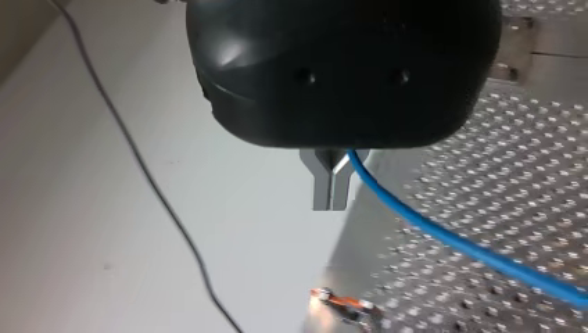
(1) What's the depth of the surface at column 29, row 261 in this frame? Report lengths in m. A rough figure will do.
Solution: I'd say 1.42 meters.
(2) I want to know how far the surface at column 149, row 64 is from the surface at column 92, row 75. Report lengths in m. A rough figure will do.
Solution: My estimate is 0.28 meters.
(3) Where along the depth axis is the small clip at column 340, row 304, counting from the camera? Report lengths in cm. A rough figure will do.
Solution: 24 centimeters.
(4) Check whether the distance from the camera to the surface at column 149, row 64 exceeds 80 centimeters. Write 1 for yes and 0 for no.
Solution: 1
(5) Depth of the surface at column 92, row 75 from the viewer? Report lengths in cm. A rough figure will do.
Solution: It's roughly 187 centimeters from the lens.
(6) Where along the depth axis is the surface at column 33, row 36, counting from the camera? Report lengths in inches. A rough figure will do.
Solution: It's about 85 inches away.
